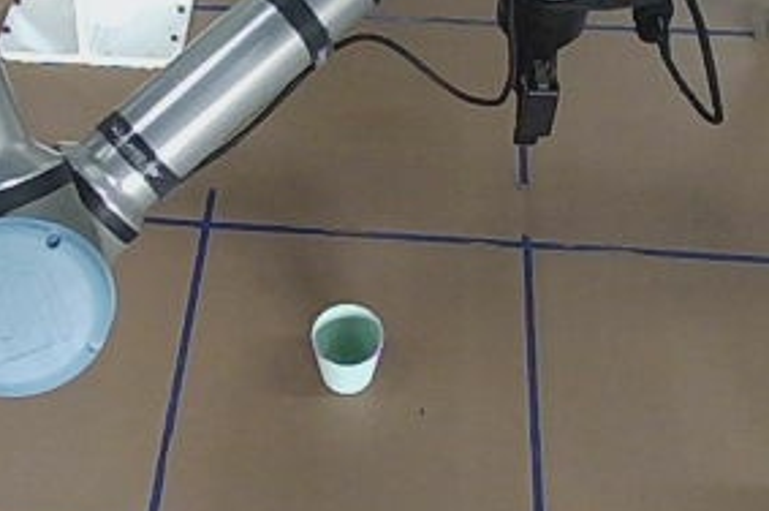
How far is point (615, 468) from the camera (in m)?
1.067
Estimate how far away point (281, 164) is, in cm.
130.8
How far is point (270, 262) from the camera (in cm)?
122.2
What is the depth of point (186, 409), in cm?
111.2
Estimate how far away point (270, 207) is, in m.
1.268
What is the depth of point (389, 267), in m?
1.220
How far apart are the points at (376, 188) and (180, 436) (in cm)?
40.9
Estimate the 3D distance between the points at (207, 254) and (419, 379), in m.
0.305
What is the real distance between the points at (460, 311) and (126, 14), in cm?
65.9
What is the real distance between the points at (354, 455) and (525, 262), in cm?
33.2
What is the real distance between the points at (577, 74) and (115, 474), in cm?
82.5
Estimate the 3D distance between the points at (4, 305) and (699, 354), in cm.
82.9
